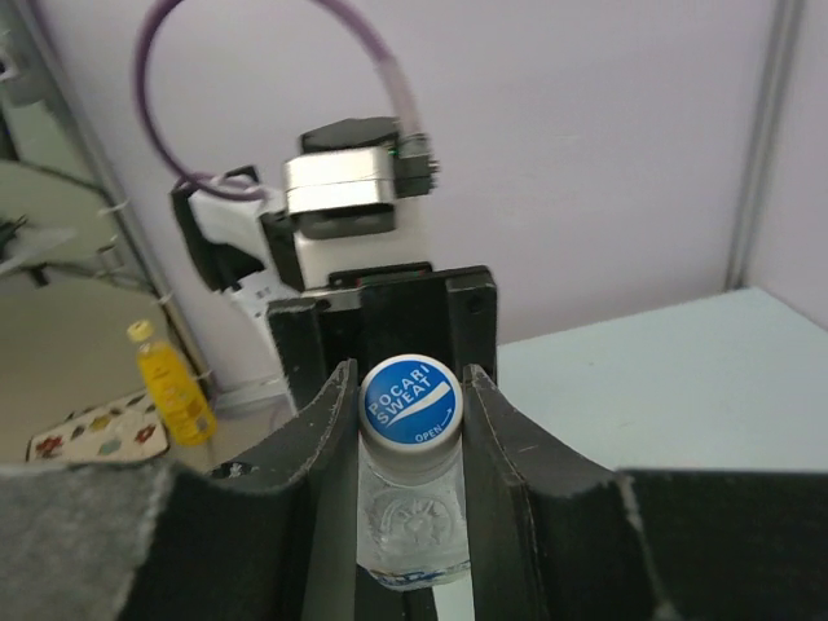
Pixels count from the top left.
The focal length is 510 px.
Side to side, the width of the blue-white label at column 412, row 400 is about 24 millimeters.
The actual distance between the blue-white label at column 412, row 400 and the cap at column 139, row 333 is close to 724 millimeters.
